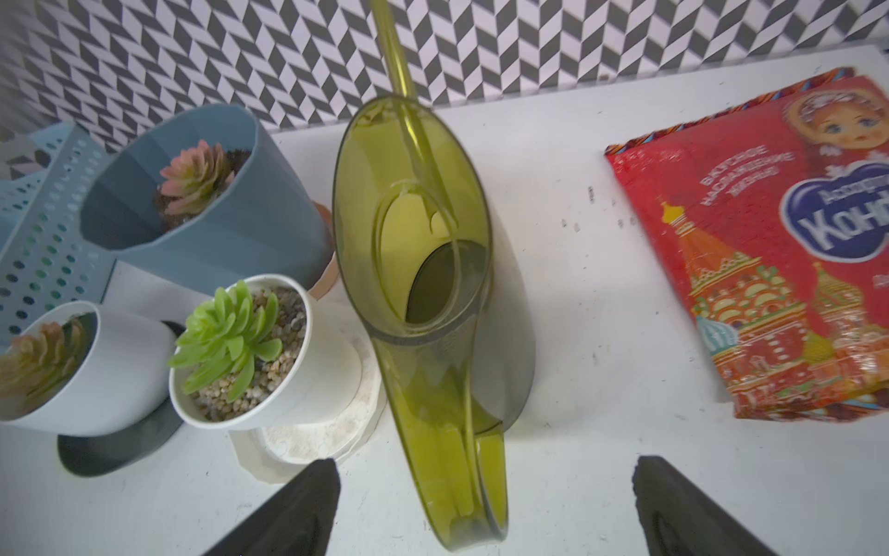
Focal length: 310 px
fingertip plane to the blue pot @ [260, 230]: 16.0 cm
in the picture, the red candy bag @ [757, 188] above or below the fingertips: Above
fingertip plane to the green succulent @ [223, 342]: 8.2 cm
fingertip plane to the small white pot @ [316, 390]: 8.5 cm
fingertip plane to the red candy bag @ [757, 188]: 17.9 cm
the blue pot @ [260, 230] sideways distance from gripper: 15.8 cm to the left
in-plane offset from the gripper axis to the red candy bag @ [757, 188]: 21.1 cm to the right, 4.8 cm up
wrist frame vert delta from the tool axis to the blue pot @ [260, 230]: 2.2 cm up
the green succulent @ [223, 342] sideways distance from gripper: 14.3 cm to the left
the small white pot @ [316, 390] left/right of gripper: Left
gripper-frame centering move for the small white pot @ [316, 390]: 10.0 cm to the left, 5.2 cm down
